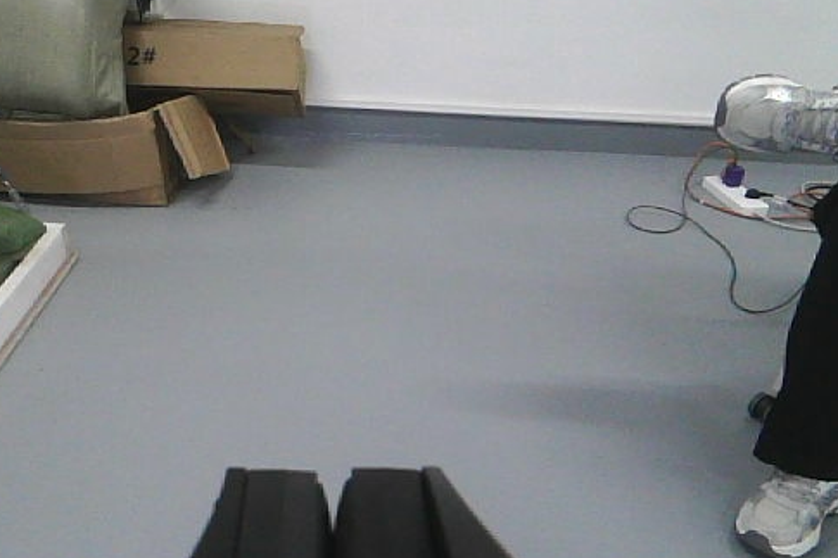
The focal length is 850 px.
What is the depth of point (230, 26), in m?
2.497
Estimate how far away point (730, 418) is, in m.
1.603
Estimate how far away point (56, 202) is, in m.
2.351
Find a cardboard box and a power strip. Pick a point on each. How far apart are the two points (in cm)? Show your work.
Cardboard box: at (247, 68), depth ≈ 238.9 cm
Power strip: at (731, 197), depth ≈ 240.2 cm
Gap across the image ≈ 139.7 cm
Depth gap = 240.2 − 238.9 = 1.3 cm
Straight-line distance = √(gap across the image² + depth gap²) = √(139.7² + 1.3²) = 139.7 cm
